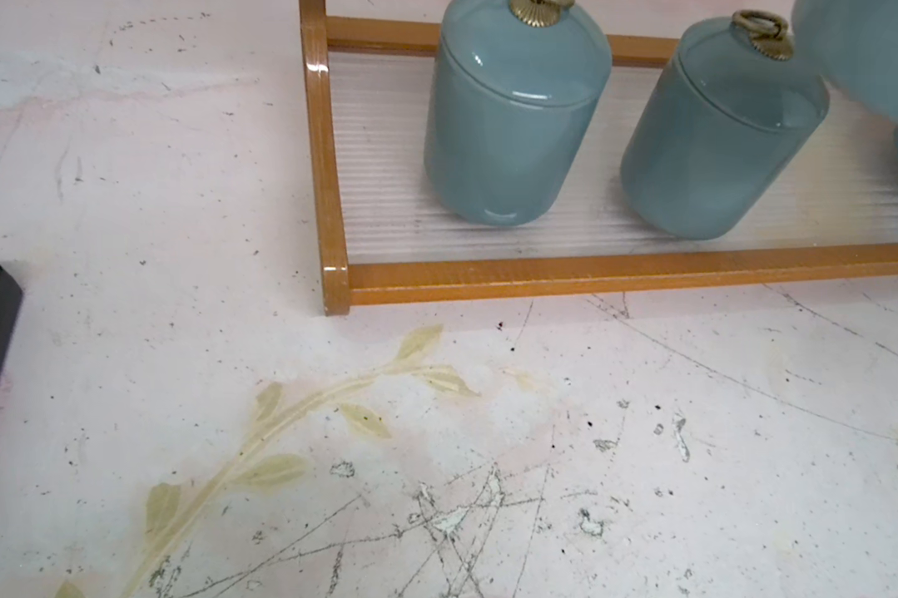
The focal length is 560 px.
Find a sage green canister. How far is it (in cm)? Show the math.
Pixel: (523, 49)
Endpoints: (433, 84), (591, 114)
Apparent span = sqrt((591 - 433)^2 + (114 - 84)^2) = 161 px
Physical span: about 6.9 cm
Distance from the camera = focal length * physical span / apparent span = 560 * 6.9 / 161 = 24.0 cm
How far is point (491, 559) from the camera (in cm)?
23.6
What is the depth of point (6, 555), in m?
0.20
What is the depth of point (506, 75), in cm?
22.2
